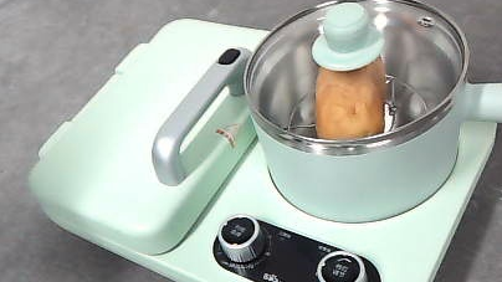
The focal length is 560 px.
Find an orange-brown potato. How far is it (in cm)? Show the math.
Pixel: (351, 97)
Edge pixels: (316, 98), (384, 98)
Apparent size = 384 - 316 = 68 px
True size ~ 4.8 cm
Distance = focal length * true size / apparent size = 560 * 4.8 / 68 = 39.5 cm
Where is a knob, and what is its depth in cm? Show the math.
Pixel: (240, 236)
Edge pixels: (230, 217), (252, 259)
Apparent size = sqrt((252 - 230)**2 + (259 - 217)**2) = 47 px
True size ~ 3.7 cm
Distance = focal length * true size / apparent size = 560 * 3.7 / 47 = 44.1 cm
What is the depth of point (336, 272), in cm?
38.5
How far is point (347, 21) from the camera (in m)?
0.373
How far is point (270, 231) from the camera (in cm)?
44.0
